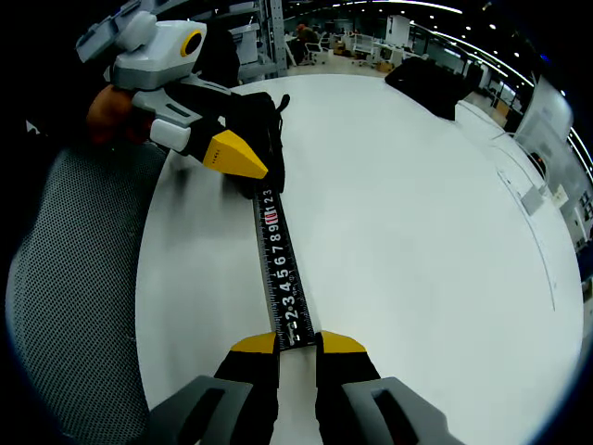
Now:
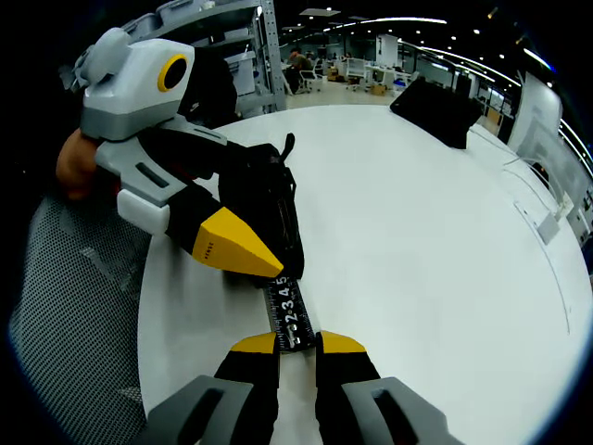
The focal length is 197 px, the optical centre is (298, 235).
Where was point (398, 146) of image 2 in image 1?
[384, 109]
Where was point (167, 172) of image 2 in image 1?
[188, 109]
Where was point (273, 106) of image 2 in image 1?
[275, 74]
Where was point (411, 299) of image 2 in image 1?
[379, 217]
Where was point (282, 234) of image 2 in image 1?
[268, 149]
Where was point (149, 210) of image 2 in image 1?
[176, 130]
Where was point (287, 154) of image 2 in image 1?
[282, 109]
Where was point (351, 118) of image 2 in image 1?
[345, 84]
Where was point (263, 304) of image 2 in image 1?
[252, 213]
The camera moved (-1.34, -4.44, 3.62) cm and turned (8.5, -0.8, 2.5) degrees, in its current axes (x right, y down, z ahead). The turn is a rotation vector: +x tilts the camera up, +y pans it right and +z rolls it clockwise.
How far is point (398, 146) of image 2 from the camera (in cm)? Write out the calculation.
Same point in image 1: (384, 109)
Lens distortion: too large to triangulate
Estimated depth: about 25.3 cm
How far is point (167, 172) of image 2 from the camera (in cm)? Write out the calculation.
Same point in image 1: (188, 109)
Lens distortion: too large to triangulate
Estimated depth: about 10.5 cm
